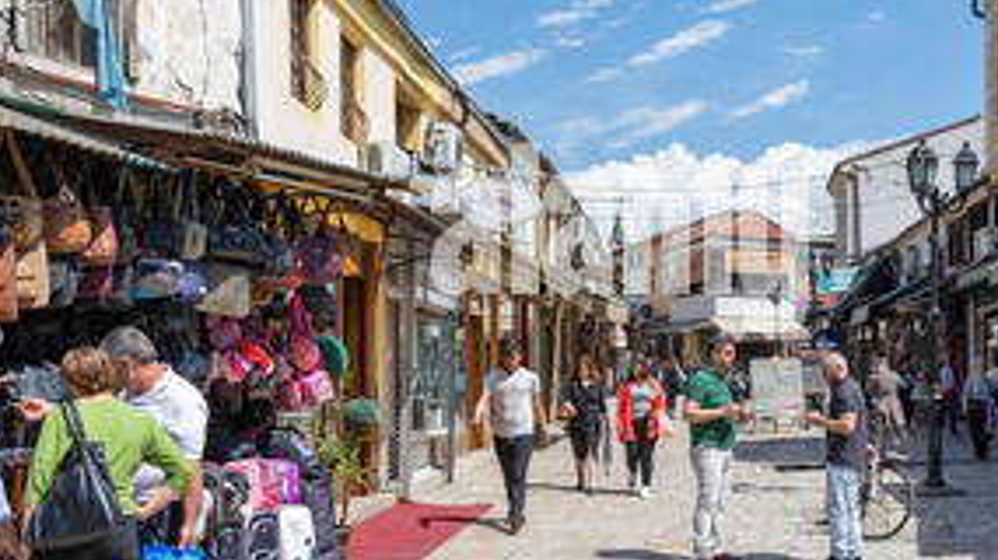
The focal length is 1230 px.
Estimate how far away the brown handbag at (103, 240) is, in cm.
671.9
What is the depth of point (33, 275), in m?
6.188
